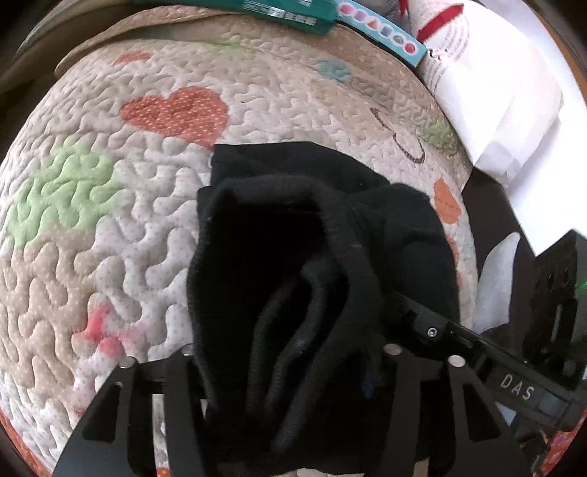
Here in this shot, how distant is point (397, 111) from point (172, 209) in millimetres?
403

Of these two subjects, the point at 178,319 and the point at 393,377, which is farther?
the point at 178,319

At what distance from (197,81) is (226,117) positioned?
0.201 ft

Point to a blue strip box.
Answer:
(381, 33)

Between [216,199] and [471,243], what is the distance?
0.418 metres

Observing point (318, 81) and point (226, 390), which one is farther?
point (318, 81)

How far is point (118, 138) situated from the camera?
4.34 inches

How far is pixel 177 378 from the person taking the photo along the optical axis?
0.062 meters

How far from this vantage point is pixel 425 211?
13.8 cm

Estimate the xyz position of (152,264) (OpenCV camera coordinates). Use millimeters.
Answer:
(-77, 9, 108)

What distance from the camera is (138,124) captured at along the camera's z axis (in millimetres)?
120

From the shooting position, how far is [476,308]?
0.937 ft

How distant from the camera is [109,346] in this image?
80mm

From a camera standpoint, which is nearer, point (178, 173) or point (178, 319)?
point (178, 319)

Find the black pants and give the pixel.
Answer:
[293, 228]

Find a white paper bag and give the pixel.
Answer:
(488,98)

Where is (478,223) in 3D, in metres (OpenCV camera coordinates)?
(0.384, -0.048, 0.345)

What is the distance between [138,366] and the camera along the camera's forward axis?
6.7cm

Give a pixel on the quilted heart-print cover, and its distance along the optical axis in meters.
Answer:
(109, 228), 0.098 meters

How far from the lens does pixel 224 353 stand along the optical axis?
0.230 feet

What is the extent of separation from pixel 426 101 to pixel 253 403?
0.521 metres
